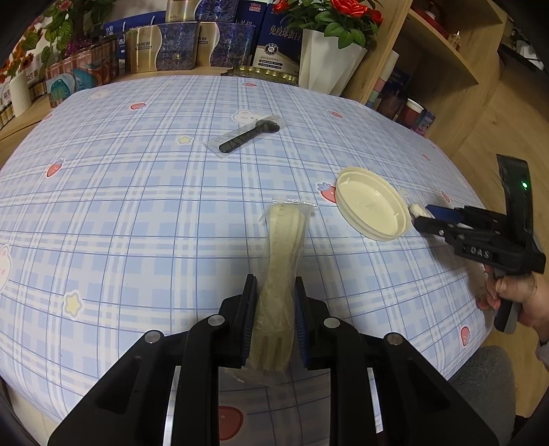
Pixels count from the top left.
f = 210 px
depth at the spot at (x=335, y=60) = 37.9 cm
farthest of the spot at (x=103, y=300) and the spot at (x=237, y=154) = the spot at (x=237, y=154)
range to the spot at (x=330, y=163) = 23.7 cm
